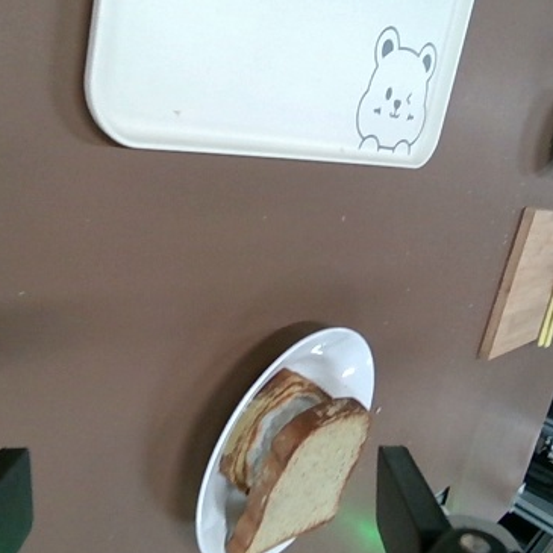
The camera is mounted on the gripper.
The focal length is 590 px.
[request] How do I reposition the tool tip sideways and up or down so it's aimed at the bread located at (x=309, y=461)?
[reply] 61 millimetres to the right and 135 millimetres down, roughly.
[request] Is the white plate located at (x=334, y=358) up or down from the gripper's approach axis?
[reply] In the end effector's frame, the vertical direction toward the white plate located at (x=334, y=358) is down.
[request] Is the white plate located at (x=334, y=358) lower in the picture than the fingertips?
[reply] No.
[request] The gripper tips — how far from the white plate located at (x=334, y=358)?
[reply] Looks like 370 millimetres.
